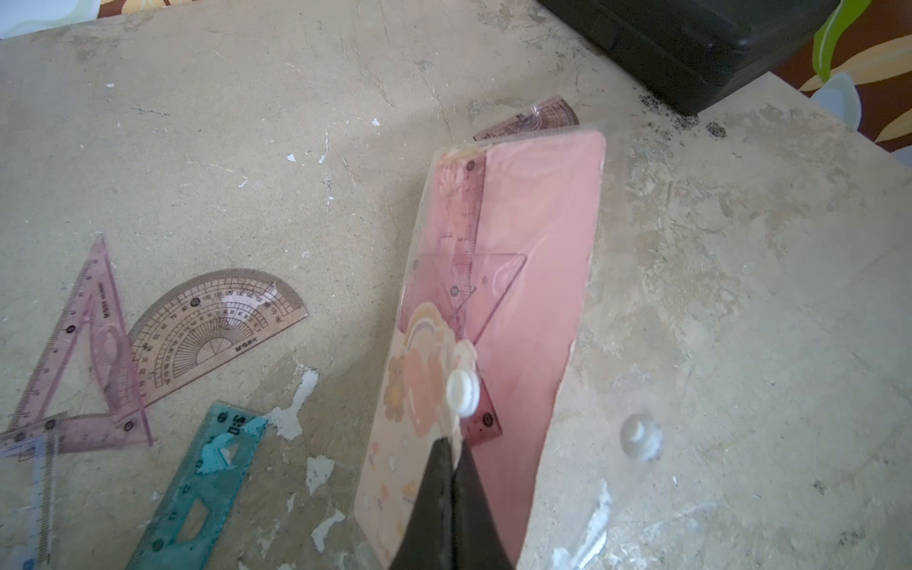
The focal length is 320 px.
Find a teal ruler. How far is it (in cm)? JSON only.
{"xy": [197, 494], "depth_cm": 14.7}
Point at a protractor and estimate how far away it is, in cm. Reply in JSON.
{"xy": [217, 328], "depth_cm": 17.9}
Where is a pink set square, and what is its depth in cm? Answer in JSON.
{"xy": [84, 345], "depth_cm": 17.0}
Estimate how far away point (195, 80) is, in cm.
26.6
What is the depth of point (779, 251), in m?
0.24
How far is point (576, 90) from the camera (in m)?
0.30
